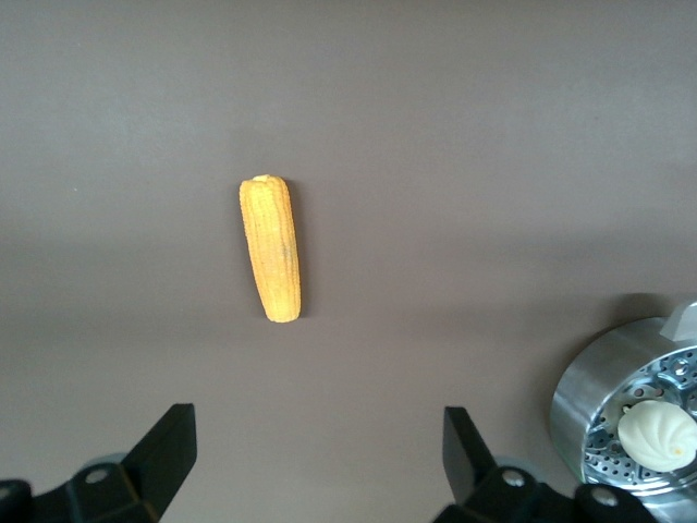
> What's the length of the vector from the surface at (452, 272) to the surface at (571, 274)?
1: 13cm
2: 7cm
1
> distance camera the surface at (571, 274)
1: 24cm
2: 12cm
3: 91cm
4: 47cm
4
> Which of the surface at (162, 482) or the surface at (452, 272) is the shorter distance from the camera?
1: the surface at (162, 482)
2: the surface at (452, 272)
1
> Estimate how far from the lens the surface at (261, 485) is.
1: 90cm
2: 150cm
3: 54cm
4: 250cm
3
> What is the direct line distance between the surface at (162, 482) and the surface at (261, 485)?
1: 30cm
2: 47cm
2
